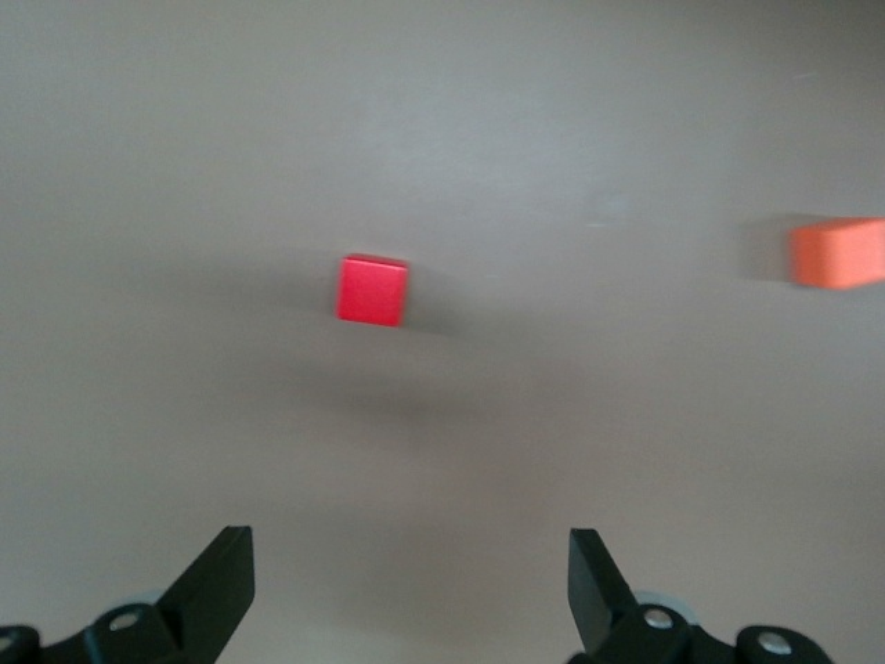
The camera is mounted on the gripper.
Measured against the claw, the red block located at 374,282 lies left.
In the gripper's forward direction, the gap from the tips to the orange-red cube located at 837,252 measures 27.5 cm.
On the wrist cam picture, the orange-red cube located at 837,252 is away from where the fingers aim, vertically, by 10.8 cm up.
Relative to my fingers, the orange-red cube located at 837,252 is on my right.
Depth-wise, along the approach, the red block located at 374,282 lies in front of the fingers by 26.7 cm.
